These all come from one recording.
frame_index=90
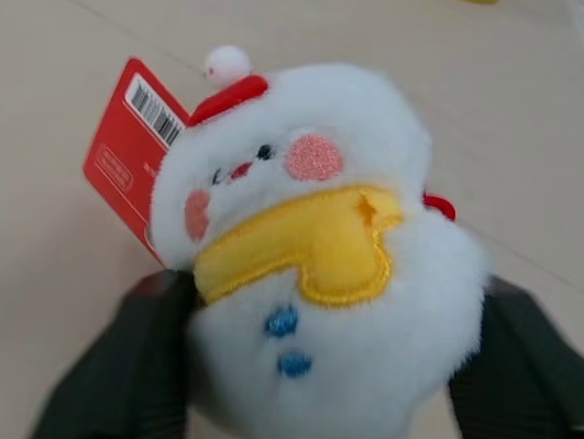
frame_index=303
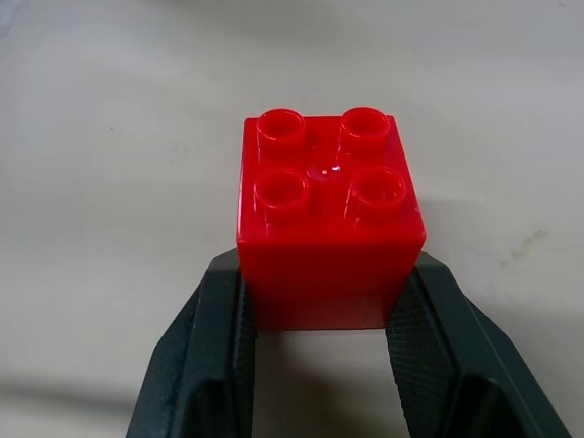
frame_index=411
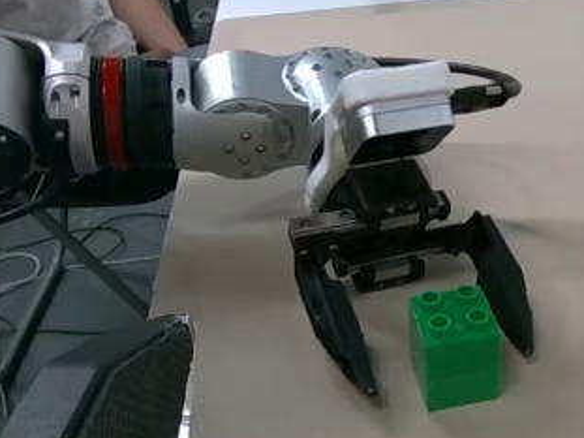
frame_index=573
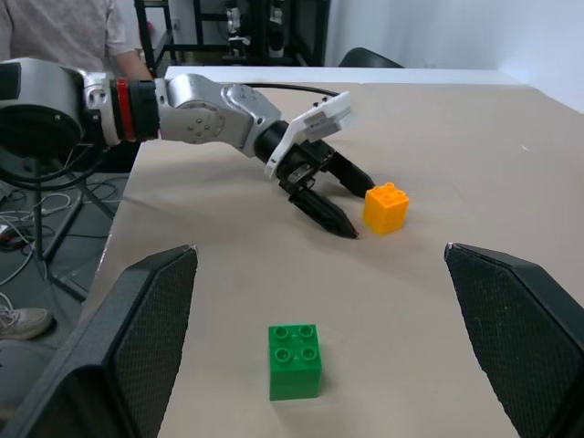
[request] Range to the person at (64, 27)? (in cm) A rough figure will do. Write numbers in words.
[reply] ninety-two centimetres
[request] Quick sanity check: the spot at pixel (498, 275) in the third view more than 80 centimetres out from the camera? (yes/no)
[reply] no
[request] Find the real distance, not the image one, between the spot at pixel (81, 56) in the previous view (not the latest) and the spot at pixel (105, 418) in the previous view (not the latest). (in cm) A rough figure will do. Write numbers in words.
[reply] thirty-five centimetres
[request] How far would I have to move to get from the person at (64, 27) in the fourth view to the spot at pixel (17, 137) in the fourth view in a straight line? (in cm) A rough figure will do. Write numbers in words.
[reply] eighty-four centimetres
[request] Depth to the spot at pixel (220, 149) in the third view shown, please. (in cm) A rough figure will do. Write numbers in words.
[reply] forty centimetres
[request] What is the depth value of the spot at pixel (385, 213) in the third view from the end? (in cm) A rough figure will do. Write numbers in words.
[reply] seven centimetres
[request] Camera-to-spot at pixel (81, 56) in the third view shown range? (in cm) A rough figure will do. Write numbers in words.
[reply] forty centimetres
